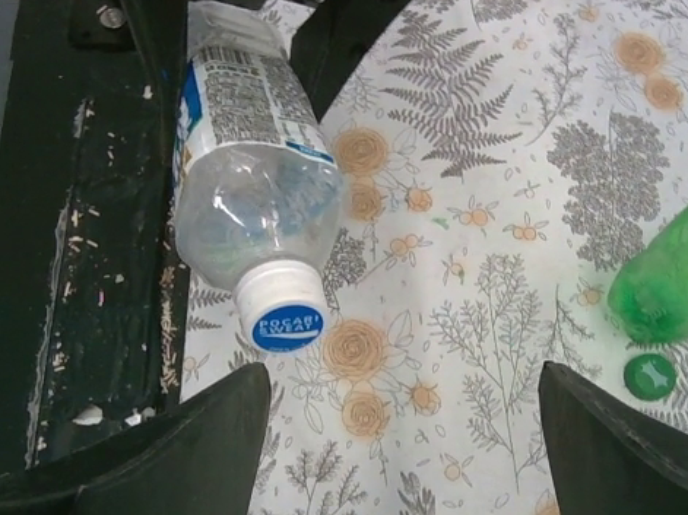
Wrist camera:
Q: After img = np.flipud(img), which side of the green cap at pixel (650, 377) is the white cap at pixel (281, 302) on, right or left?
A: left
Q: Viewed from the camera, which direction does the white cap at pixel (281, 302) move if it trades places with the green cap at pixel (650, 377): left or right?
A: right
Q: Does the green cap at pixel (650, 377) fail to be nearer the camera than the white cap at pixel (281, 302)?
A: yes
